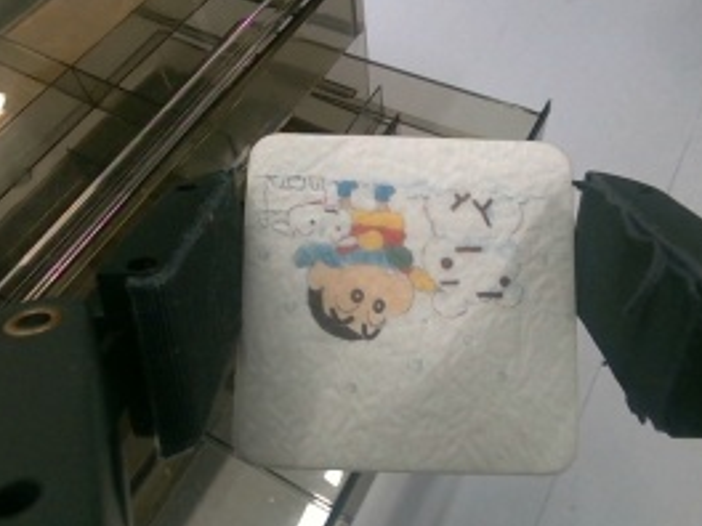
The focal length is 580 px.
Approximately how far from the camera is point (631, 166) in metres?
0.263

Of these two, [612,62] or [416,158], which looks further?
[612,62]

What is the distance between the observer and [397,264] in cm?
8.8

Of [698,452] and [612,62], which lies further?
[612,62]

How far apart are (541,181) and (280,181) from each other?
0.040 metres

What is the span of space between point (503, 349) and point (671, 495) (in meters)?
0.152

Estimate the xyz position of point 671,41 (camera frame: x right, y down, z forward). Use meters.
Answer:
(0.171, -0.119, 0.302)

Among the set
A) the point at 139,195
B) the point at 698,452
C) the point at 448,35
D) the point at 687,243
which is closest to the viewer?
the point at 687,243

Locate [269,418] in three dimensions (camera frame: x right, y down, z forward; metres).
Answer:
(-0.012, 0.024, 0.087)

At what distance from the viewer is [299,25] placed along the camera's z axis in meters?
0.185

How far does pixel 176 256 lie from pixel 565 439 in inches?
2.40

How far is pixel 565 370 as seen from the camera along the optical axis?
0.085m

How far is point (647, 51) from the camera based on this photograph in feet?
0.983

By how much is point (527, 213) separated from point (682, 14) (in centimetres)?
30.2

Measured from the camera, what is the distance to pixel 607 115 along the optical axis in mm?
280

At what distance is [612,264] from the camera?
8.4cm

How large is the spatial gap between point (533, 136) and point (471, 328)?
12.6 cm

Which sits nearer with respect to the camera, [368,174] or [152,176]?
[368,174]

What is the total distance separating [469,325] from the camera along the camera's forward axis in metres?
0.086

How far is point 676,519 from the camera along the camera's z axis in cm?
18.7

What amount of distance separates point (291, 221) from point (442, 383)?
0.111 ft

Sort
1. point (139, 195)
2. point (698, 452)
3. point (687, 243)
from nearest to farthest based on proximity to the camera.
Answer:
point (687, 243), point (139, 195), point (698, 452)

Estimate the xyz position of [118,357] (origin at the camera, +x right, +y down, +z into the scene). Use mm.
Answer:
(-28, 11, 70)
